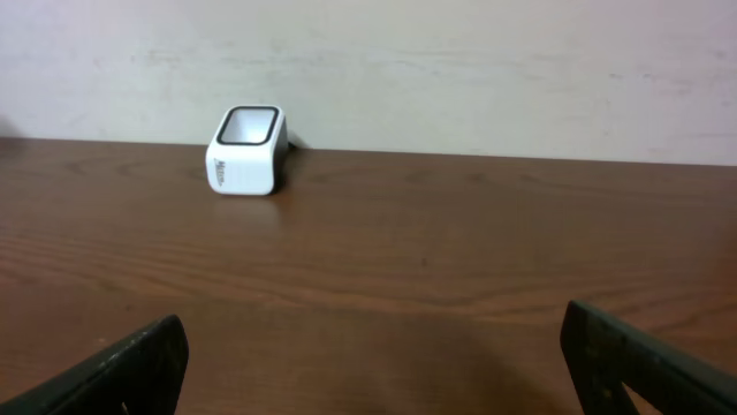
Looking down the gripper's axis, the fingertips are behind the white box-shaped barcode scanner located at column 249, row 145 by 0.379 meters.
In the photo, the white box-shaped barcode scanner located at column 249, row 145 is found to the left of the gripper.
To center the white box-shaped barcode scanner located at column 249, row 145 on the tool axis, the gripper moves 0.146 meters to the left and 0.053 meters down.
